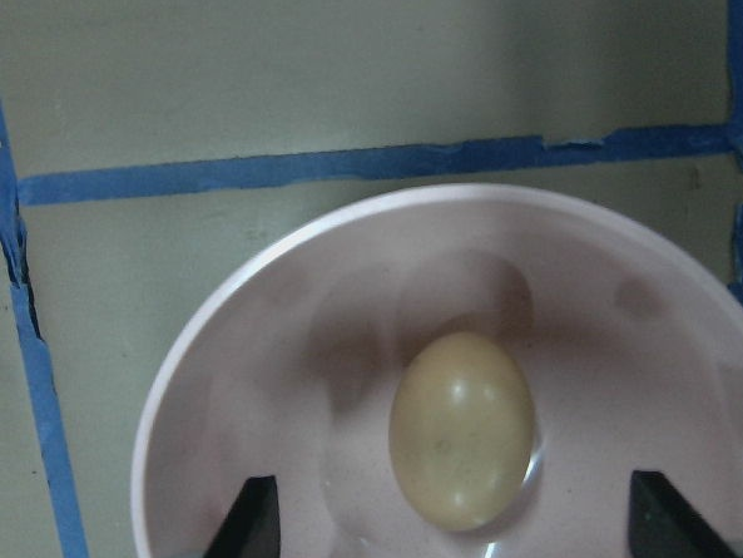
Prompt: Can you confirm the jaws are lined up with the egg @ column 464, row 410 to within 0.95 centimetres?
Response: no

